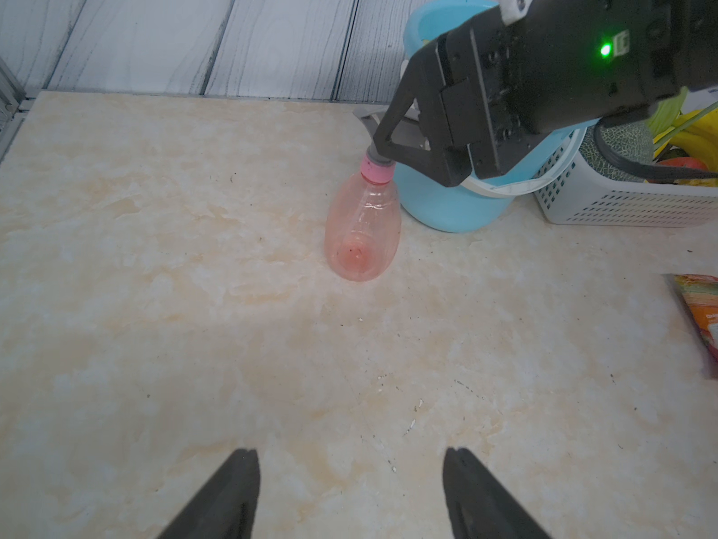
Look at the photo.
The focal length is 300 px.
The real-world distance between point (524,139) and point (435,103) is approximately 5.0 centimeters.
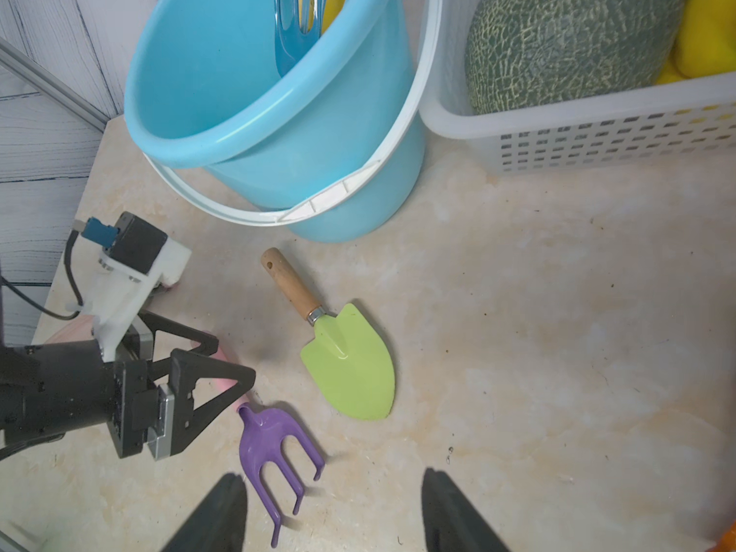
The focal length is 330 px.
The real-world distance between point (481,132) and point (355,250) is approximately 15.8 centimeters.
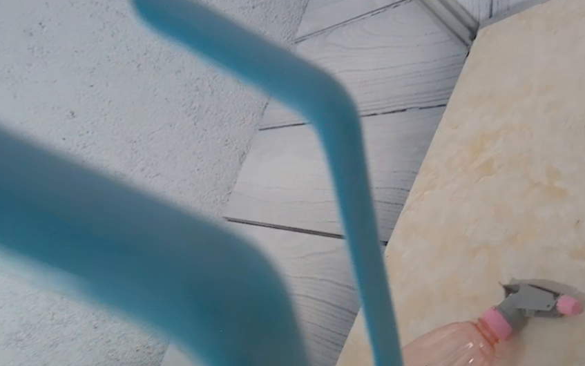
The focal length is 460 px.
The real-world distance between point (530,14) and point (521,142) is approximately 19.7 centimeters.
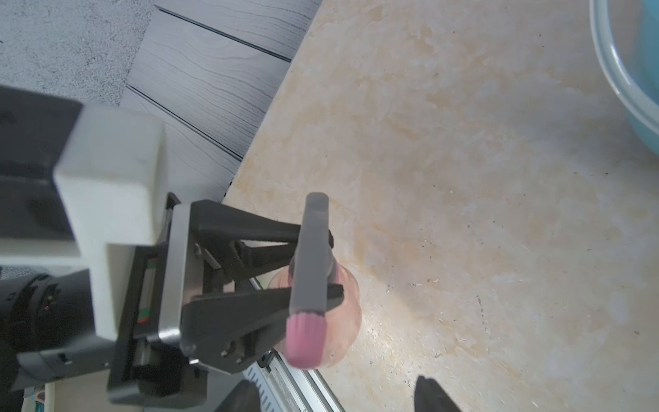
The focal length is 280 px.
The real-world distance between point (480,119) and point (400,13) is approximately 22.3 centimeters.
